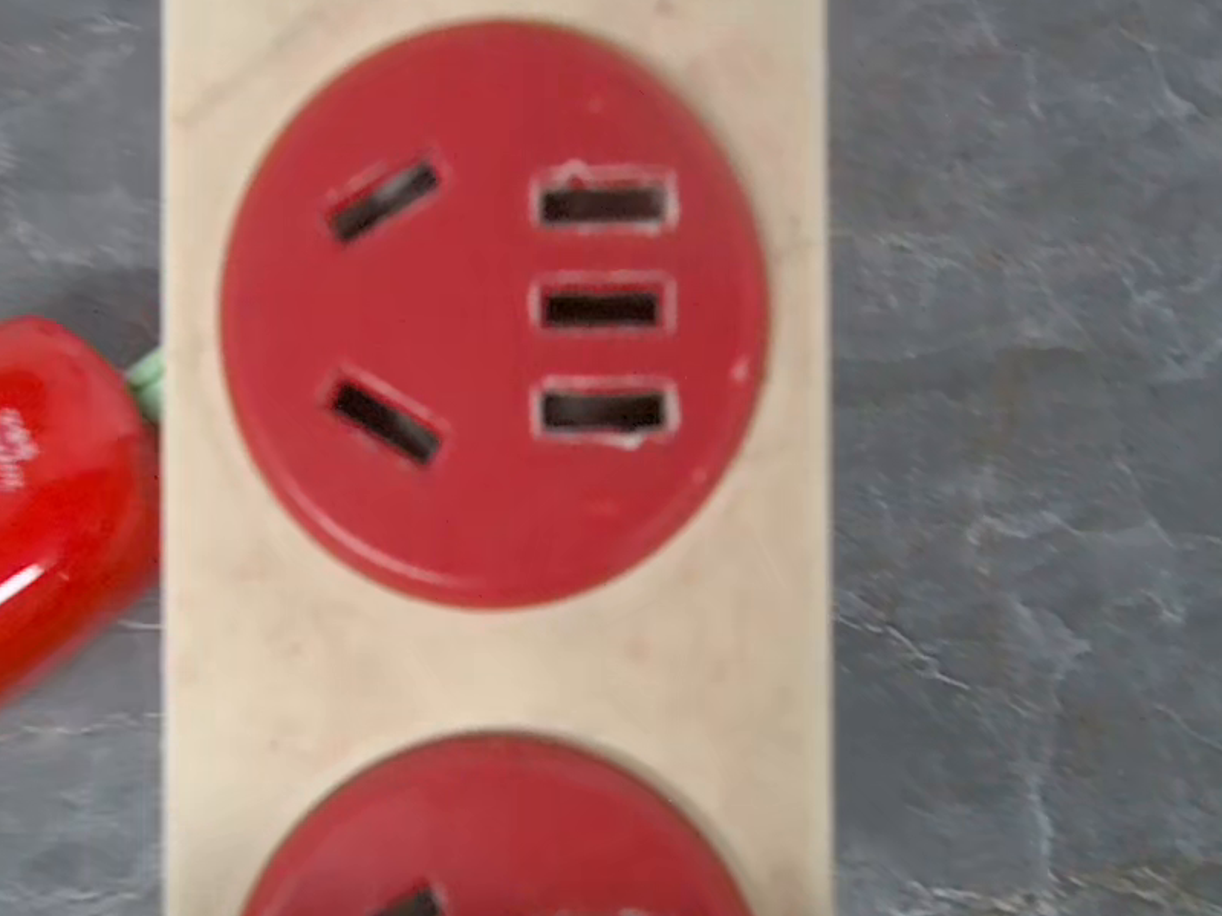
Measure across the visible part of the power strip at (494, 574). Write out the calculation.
Actual span ≈ 4.3 cm
Endpoints: (164, 575), (831, 574)
Span in the image = sqrt((831 - 164)^2 + (575 - 574)^2) = 667 px
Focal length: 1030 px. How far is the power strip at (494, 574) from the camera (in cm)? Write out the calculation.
Depth = focal length * actual span / span in the image = 1030 * 4.3 / 667 = 6.6 cm
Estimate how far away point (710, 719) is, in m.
0.066
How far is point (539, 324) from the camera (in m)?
0.066
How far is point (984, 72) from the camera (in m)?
0.205
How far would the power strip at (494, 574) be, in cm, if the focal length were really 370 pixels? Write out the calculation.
Depth = focal length * actual span / span in the image = 370 * 4.3 / 667 = 2.4 cm
